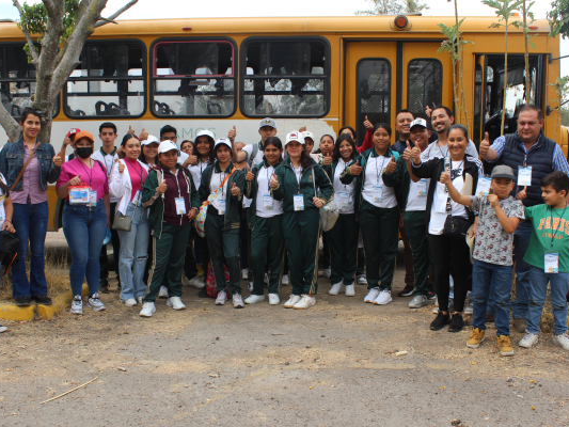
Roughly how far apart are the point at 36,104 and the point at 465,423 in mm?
5303

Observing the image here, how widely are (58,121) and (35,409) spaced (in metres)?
5.29

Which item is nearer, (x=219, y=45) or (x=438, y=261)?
(x=438, y=261)

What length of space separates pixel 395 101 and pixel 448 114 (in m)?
2.41

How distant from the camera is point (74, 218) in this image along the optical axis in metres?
5.32

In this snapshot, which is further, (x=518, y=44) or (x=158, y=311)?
(x=518, y=44)

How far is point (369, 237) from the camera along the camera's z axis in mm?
6073

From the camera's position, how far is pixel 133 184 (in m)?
5.84

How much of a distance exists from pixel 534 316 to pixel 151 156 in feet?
14.4

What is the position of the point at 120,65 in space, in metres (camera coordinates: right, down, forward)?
(-2.34, -2.10, 7.52)

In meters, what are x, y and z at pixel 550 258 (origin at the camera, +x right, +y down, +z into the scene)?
(2.14, 0.37, 4.34)

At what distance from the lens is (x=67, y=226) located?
5326mm

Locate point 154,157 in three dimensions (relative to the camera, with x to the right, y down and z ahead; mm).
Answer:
(-1579, -679, 6419)

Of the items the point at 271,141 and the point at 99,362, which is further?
the point at 271,141

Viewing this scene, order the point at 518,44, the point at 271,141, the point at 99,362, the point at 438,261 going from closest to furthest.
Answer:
the point at 99,362 → the point at 438,261 → the point at 271,141 → the point at 518,44

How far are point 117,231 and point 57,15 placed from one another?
243cm

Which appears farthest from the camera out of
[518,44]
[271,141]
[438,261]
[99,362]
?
[518,44]

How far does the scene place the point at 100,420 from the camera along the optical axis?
3.25 meters

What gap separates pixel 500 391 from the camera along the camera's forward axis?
3.68 m

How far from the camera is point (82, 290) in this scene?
6.17 meters

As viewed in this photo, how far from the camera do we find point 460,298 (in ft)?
16.3

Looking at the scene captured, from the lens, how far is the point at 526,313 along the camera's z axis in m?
4.86

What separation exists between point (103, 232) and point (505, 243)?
391 cm
